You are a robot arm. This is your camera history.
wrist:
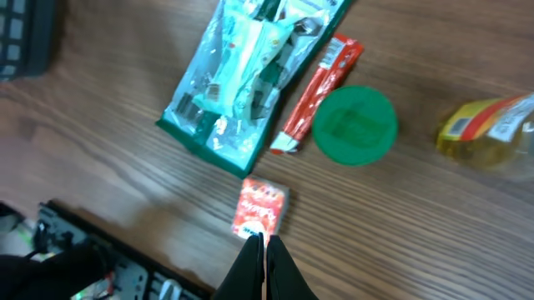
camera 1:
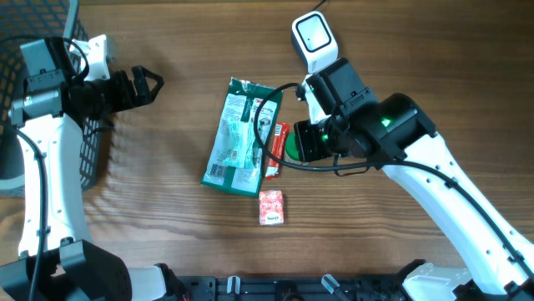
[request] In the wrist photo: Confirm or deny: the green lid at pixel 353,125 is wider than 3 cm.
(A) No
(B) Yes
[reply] B
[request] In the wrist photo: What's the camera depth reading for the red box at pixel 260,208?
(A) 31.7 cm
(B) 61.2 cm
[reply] A
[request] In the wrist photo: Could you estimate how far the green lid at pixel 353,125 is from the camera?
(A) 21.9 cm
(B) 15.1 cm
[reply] A
